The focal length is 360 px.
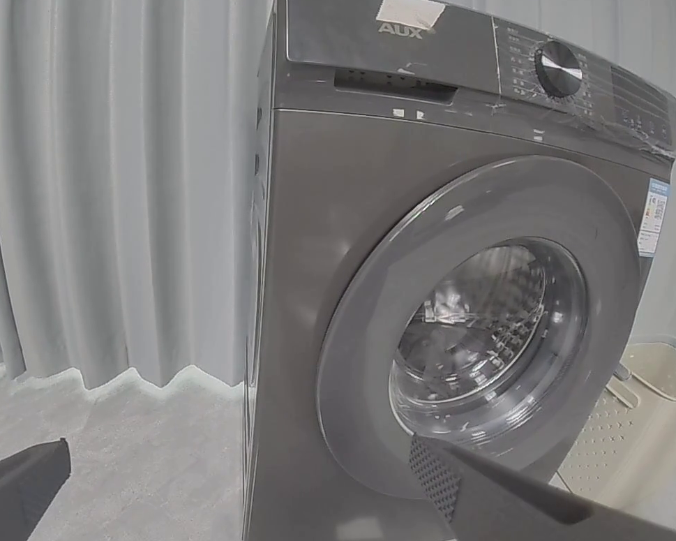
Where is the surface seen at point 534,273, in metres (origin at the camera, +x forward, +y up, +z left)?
(0.556, -0.006, -0.307)

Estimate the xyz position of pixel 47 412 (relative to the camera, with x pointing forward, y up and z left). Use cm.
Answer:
(70.9, -39.2, 73.2)

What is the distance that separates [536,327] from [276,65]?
53.1cm

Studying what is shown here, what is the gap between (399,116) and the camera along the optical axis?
1.092ft

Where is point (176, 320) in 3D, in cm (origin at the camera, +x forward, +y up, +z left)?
(90.8, -13.8, 42.8)

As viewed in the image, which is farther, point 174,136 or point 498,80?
point 174,136

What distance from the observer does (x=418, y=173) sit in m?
0.358

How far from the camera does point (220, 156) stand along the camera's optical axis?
77.5cm

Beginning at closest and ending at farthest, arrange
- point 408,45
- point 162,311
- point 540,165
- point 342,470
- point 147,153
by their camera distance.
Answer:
point 408,45 → point 540,165 → point 342,470 → point 147,153 → point 162,311

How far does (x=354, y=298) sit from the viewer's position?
35.4 centimetres

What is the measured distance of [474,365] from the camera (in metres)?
0.633

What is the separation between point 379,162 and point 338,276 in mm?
118

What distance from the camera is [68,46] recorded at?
0.567 meters

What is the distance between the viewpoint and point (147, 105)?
67.4cm

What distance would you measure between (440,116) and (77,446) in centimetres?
95.1

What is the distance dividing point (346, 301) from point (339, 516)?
0.405 meters

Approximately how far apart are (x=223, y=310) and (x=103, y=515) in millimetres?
560

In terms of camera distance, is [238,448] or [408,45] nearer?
[408,45]

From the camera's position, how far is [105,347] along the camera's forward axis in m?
0.851

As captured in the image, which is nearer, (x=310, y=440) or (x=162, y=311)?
(x=310, y=440)

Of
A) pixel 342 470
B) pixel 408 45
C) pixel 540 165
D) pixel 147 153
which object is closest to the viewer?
pixel 408 45

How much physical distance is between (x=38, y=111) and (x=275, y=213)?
75.8 cm

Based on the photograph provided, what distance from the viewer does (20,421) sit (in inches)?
25.50
